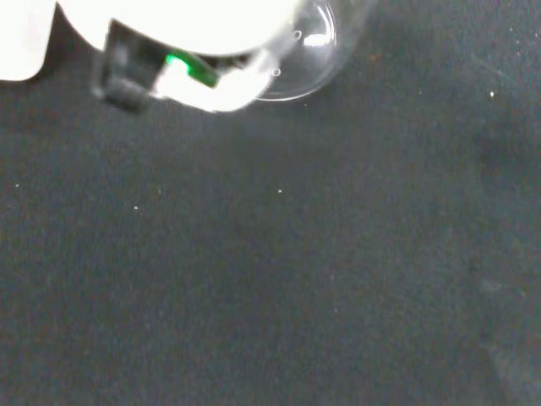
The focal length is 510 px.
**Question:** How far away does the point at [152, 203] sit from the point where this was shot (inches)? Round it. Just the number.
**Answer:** 6

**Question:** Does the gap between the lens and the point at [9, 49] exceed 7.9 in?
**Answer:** Nope.

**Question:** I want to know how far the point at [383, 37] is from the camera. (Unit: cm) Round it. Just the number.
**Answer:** 19

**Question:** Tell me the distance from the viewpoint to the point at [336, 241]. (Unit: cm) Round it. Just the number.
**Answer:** 16

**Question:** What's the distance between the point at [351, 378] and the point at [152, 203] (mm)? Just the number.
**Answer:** 79

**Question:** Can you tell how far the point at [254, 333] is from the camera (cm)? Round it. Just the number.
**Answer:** 15

